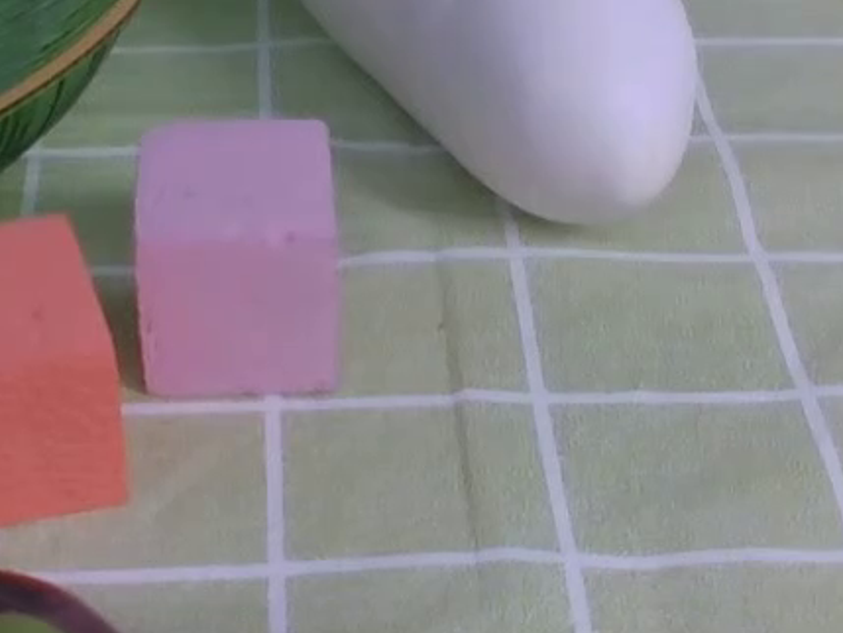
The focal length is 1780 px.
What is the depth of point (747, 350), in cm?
32.5
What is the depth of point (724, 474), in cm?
30.2
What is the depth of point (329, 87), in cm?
38.5
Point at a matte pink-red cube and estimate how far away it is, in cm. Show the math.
Position in the image: (232, 187)
Endpoints: (233, 120), (242, 395)
Size in pixels = √((242 − 233)² + (395 − 120)²) = 275 px
True size ≈ 4.8 cm
Depth = focal length × true size / size in pixels = 1780 × 4.8 / 275 = 31.1 cm
